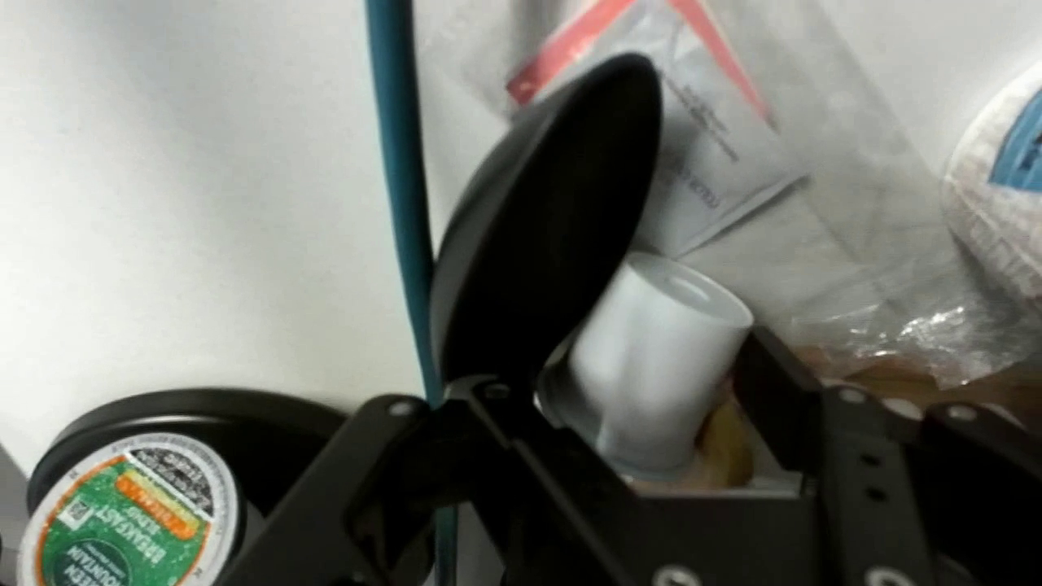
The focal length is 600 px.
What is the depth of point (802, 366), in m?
0.139
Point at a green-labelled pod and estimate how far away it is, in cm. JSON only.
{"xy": [123, 529], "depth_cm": 14.9}
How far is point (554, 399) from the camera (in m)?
0.159
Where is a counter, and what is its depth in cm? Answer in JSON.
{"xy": [204, 228], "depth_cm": 16.5}
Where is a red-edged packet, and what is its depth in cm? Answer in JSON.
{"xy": [700, 155], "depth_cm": 15.2}
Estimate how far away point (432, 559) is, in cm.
23.9
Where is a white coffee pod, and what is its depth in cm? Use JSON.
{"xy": [663, 359], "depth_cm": 14.6}
